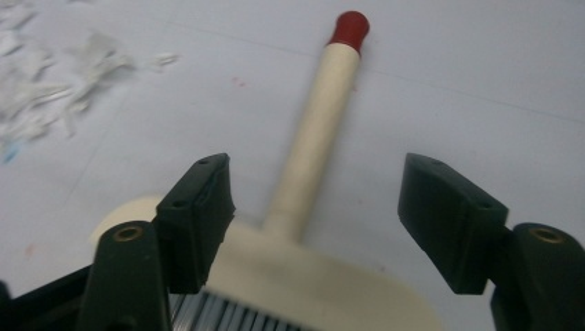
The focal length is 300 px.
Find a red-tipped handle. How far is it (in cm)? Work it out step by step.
Pixel: (352, 28)
Opposite edges: (337, 25), (364, 35)
Apparent size = √((364 − 337)² + (35 − 25)²) = 29 px
Actual size ≈ 1.8 cm
Distance from the camera = focal length × actual size / apparent size = 300 × 1.8 / 29 = 18.6 cm
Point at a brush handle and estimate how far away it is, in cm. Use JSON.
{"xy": [291, 206], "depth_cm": 15.5}
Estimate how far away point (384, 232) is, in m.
0.159
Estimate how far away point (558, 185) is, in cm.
16.9
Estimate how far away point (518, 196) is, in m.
0.167
